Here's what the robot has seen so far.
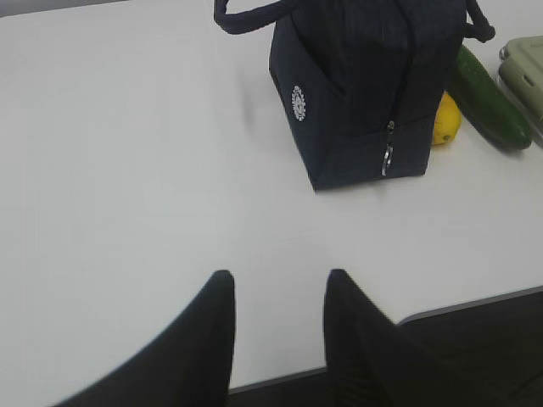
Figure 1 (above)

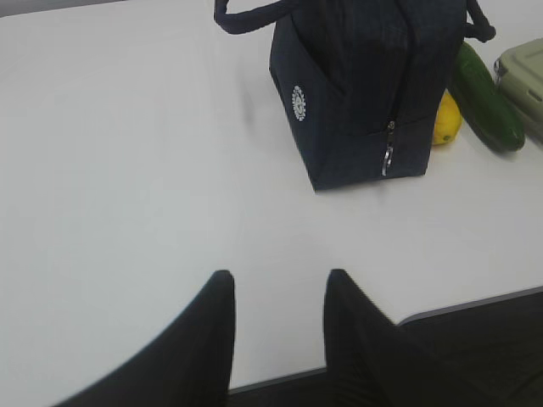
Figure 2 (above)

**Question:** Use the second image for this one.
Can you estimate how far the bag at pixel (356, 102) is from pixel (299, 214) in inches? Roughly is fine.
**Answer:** 5 inches

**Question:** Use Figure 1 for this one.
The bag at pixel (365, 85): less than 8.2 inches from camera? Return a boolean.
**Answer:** False

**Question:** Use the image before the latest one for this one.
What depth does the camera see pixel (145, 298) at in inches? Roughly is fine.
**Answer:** 15 inches

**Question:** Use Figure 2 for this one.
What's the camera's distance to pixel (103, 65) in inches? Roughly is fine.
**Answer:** 23 inches

